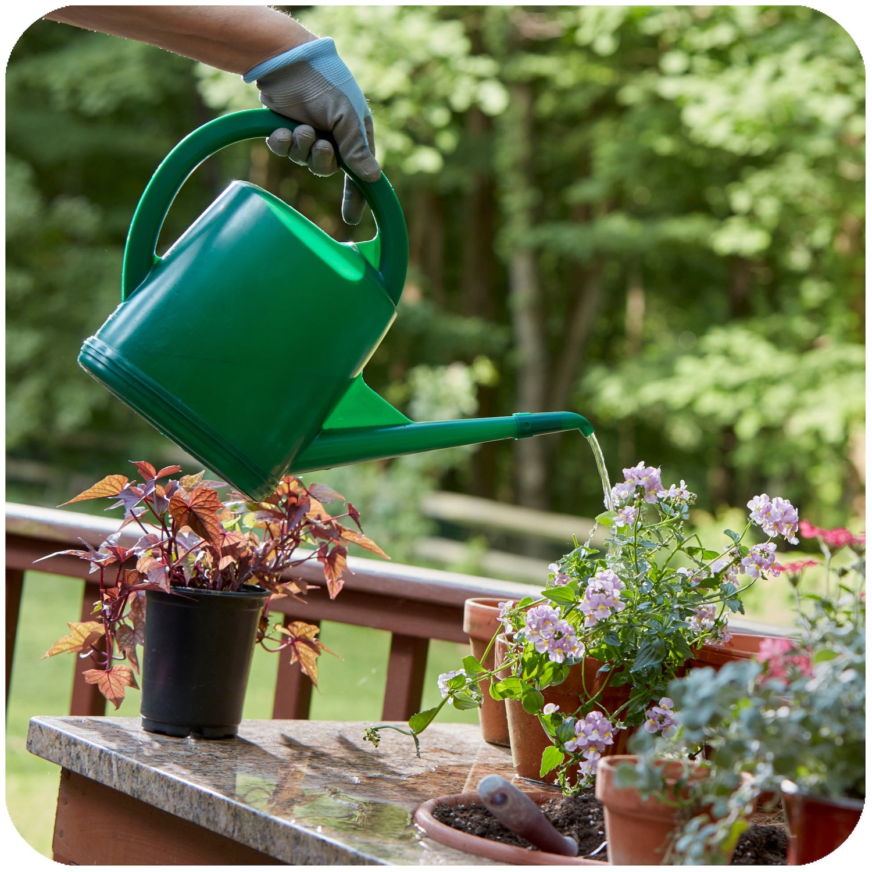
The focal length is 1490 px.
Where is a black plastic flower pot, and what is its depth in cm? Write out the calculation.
Position in the image: (198, 659)
Endpoints: (179, 734), (215, 591)
Size in the image = sqrt((215 - 179)^2 + (734 - 591)^2) = 147 px
Real size ≈ 14.9 cm
Depth = focal length * real size / size in the image = 1490 * 14.9 / 147 = 151.0 cm
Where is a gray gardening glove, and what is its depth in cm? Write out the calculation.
Position in the image: (319, 108)
Endpoints: (286, 52), (363, 213)
Size in the image = sqrt((363 - 286)^2 + (213 - 52)^2) = 178 px
Real size ≈ 17.0 cm
Depth = focal length * real size / size in the image = 1490 * 17.0 / 178 = 142.3 cm
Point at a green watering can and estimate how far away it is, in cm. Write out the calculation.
Position in the image: (281, 301)
Endpoints: (131, 231), (588, 433)
Size in the image = sqrt((588 - 131)^2 + (433 - 231)^2) = 500 px
Real size ≈ 45.7 cm
Depth = focal length * real size / size in the image = 1490 * 45.7 / 500 = 136.2 cm
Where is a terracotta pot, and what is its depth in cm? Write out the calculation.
Position in the image: (488, 843)
Endpoints: (414, 815), (606, 864)
Size in the image = sqrt((606 - 414)^2 + (864 - 815)^2) = 198 px
Real size ≈ 16.5 cm
Depth = focal length * real size / size in the image = 1490 * 16.5 / 198 = 124.2 cm
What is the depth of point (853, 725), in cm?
107.1
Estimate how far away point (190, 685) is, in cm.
150.1
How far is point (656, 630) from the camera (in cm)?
136.1
